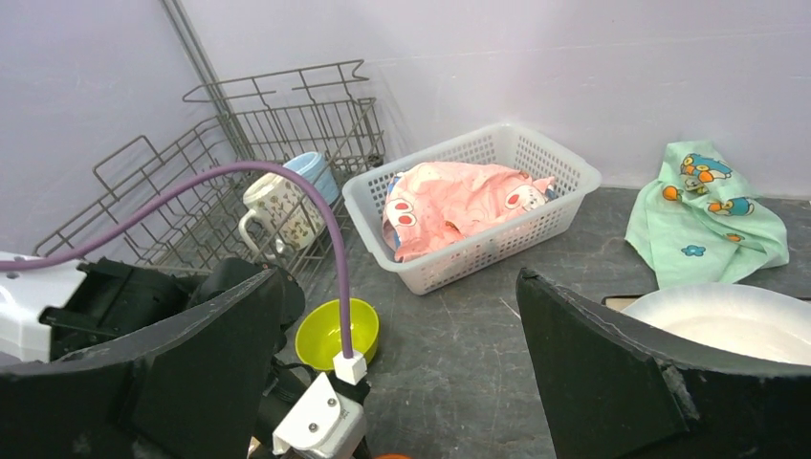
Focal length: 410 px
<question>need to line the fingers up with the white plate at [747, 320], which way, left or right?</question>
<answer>Right.</answer>
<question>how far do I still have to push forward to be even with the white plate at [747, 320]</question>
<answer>8.4 cm.</answer>
